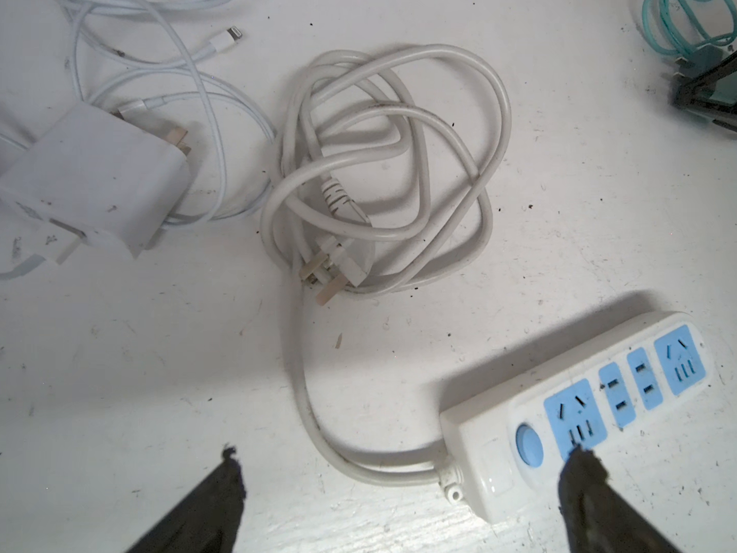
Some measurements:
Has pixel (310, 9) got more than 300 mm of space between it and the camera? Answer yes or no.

No.

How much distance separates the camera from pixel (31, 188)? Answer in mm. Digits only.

151

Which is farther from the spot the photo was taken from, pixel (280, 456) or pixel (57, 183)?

pixel (280, 456)

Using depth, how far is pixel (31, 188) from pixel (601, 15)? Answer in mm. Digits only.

403

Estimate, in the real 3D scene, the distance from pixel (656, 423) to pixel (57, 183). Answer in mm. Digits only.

364

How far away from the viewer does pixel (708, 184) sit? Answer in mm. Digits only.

275

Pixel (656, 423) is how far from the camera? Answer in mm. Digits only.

228

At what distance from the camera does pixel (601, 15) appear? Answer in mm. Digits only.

282

